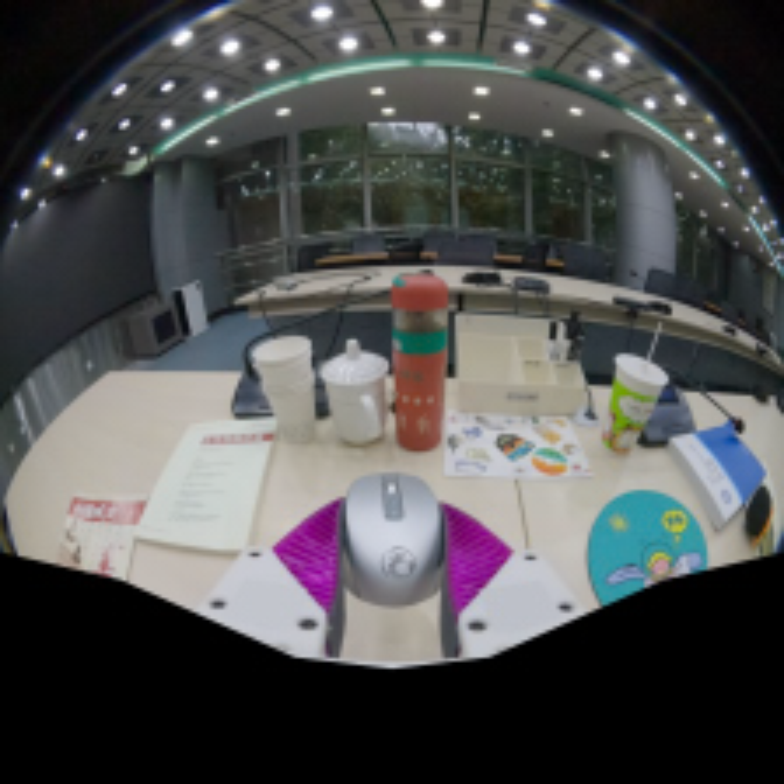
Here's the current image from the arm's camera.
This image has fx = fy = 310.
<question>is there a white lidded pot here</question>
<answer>Yes</answer>
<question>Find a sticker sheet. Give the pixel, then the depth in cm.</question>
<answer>column 519, row 446, 40.7 centimetres</answer>
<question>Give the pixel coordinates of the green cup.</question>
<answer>column 635, row 400</answer>
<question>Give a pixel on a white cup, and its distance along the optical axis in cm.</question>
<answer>column 285, row 376, 37.7 centimetres</answer>
